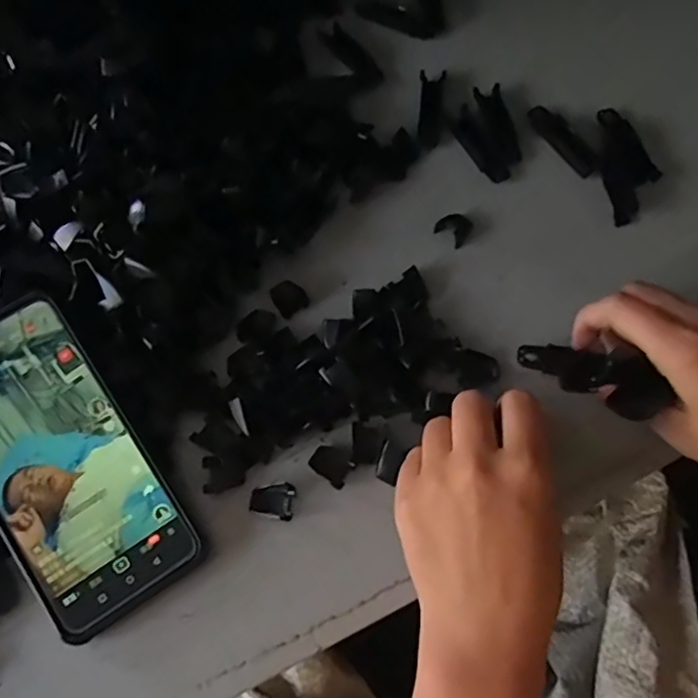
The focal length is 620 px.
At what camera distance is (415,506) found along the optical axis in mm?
282

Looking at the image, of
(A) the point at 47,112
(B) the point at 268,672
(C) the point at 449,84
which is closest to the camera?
(B) the point at 268,672

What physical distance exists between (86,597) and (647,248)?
14.67 inches

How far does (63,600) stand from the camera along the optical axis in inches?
11.82

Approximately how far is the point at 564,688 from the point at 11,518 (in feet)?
1.151

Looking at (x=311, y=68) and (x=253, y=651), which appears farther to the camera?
(x=311, y=68)

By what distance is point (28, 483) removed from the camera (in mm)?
311

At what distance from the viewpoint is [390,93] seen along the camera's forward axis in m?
0.437

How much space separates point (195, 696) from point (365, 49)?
1.406 feet

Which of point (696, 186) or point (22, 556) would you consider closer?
point (22, 556)

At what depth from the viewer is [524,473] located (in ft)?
0.877

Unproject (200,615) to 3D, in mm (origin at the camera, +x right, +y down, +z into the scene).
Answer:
(-74, 133, 308)

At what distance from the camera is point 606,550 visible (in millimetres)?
429

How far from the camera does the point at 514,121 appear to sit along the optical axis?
1.378ft

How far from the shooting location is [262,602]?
1.016ft

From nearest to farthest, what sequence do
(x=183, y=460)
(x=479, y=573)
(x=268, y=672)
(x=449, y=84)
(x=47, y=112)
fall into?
(x=479, y=573) < (x=268, y=672) < (x=183, y=460) < (x=47, y=112) < (x=449, y=84)

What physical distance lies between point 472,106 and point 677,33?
26.2cm

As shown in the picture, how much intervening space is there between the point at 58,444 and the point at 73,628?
90 mm

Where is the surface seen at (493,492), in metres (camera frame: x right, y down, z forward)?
(0.062, 0.062, 0.265)

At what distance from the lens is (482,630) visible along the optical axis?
0.253 metres

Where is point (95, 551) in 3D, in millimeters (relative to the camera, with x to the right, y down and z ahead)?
(-126, 101, 307)

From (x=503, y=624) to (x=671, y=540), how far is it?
19.9 centimetres
